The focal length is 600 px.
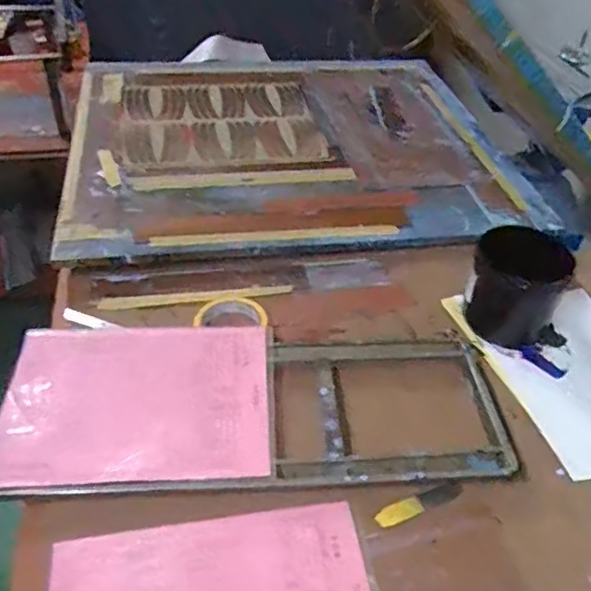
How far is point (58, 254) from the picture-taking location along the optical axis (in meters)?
0.865

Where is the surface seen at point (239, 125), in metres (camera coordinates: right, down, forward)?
(-0.115, -0.351, 1.243)

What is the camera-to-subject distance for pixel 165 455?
2.109 ft

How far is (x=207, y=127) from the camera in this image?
1.197 meters

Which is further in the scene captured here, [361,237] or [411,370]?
[361,237]

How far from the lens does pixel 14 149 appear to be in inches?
60.80

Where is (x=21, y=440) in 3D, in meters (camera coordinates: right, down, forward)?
(-0.298, 0.158, 0.654)

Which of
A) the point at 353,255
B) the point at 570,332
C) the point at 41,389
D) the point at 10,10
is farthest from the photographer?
the point at 10,10

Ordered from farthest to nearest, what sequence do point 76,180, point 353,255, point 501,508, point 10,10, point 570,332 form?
1. point 10,10
2. point 76,180
3. point 353,255
4. point 570,332
5. point 501,508

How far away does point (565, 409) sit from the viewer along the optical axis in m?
0.750

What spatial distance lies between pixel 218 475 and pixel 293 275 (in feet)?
1.172

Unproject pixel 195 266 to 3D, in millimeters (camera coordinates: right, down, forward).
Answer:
(-151, -43, 902)

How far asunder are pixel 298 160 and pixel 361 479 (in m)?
0.666

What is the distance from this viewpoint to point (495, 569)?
0.583 metres

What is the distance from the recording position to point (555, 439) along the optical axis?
2.340 ft

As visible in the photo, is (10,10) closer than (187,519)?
No

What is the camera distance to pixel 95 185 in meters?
1.003

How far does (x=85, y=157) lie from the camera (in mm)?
1083

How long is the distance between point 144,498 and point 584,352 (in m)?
0.596

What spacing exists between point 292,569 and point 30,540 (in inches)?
10.25

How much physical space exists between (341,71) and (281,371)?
101.1 cm

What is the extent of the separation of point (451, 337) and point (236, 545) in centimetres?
39.6

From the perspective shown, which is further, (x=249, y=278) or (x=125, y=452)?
(x=249, y=278)
